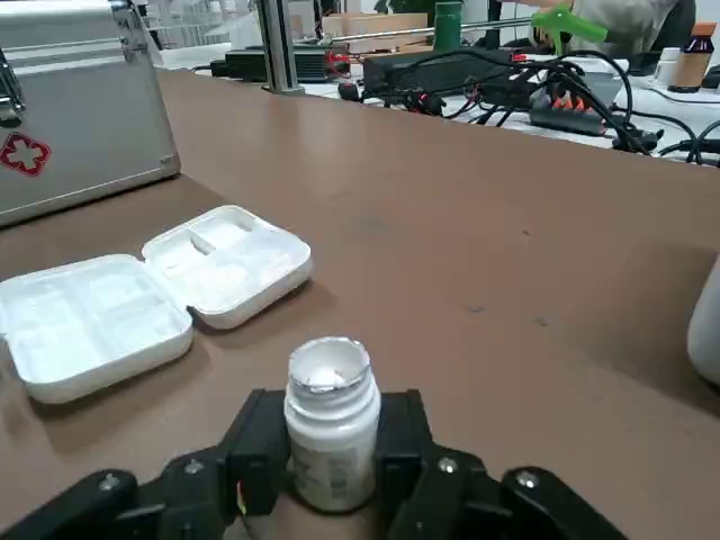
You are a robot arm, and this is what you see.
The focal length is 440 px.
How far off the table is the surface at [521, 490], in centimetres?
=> About 6.5 cm
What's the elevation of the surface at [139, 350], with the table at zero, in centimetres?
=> About 1.8 cm
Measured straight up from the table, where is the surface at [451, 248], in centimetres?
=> About 0.0 cm
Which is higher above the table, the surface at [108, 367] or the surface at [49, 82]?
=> The surface at [49, 82]
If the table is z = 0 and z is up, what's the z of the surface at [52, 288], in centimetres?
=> About 1.7 cm
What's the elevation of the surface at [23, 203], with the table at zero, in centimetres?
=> About 1.7 cm
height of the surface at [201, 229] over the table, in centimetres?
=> About 1.7 cm
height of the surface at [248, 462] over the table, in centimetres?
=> About 5.4 cm
